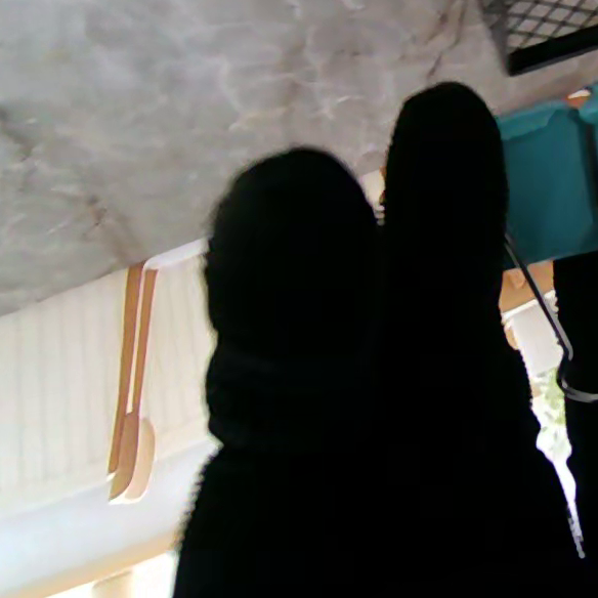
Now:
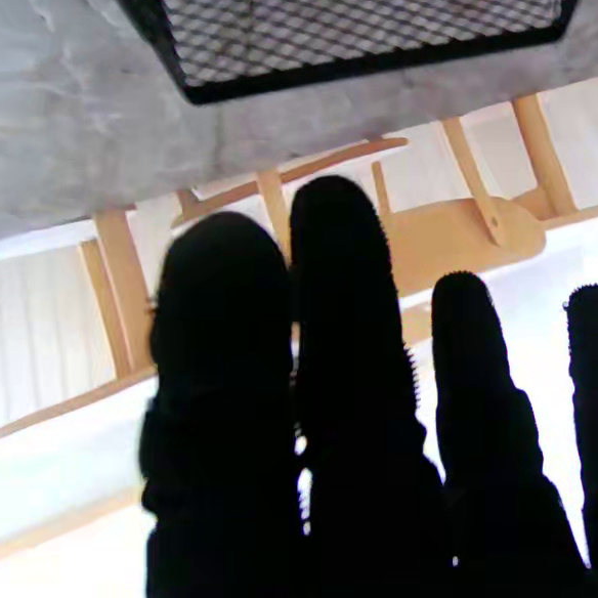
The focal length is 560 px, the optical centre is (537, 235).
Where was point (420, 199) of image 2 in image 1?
out of view
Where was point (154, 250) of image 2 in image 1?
hidden
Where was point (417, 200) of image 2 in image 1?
out of view
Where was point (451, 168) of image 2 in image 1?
out of view
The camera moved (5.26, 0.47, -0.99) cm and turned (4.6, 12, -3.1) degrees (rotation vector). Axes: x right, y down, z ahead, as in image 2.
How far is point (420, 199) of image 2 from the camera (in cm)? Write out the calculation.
Same point in image 1: out of view, so can't triangulate
Estimated depth: about 35.3 cm
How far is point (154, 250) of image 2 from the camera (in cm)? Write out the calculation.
Same point in image 1: hidden, so can't triangulate
Estimated depth: about 34.0 cm
